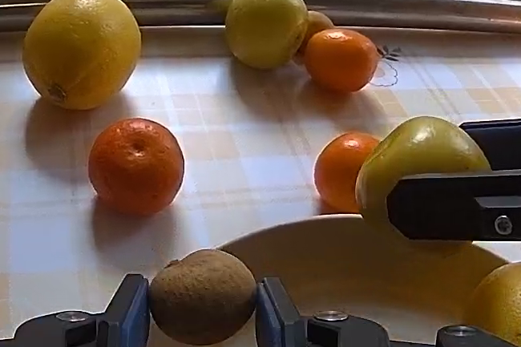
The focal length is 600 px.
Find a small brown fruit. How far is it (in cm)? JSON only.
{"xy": [203, 308], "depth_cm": 14.2}
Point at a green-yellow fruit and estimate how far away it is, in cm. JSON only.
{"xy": [264, 25], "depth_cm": 31.2}
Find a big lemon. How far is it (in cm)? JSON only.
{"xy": [82, 46], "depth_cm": 26.1}
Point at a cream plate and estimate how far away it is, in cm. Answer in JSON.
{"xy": [339, 288], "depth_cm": 22.1}
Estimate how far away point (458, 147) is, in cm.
17.0
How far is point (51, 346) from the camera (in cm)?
9.5
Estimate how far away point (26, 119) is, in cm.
28.3
